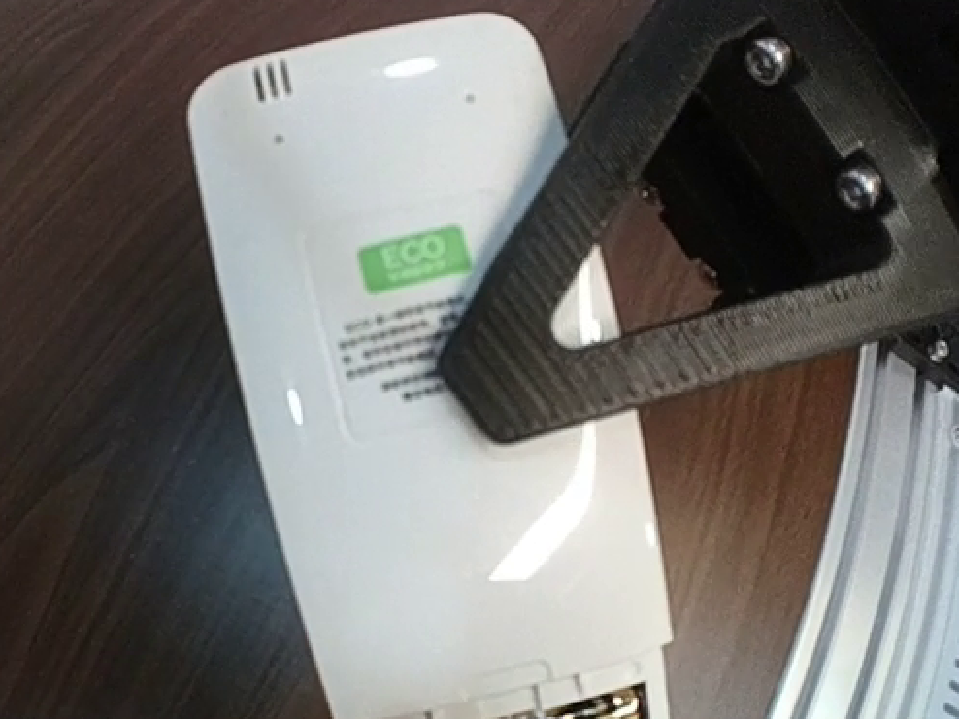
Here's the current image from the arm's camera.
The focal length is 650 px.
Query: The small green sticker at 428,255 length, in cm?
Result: 1.4 cm
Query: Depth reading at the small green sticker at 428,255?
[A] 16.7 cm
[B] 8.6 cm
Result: B
